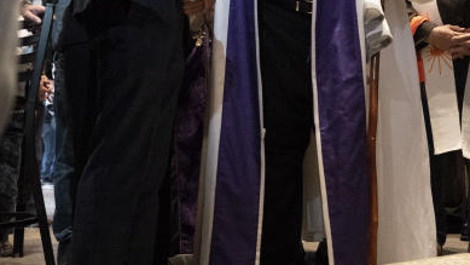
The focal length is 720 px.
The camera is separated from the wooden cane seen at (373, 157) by 7.7 ft.
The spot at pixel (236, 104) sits 7.8 ft from the camera.
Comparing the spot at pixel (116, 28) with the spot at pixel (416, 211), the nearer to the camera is the spot at pixel (116, 28).
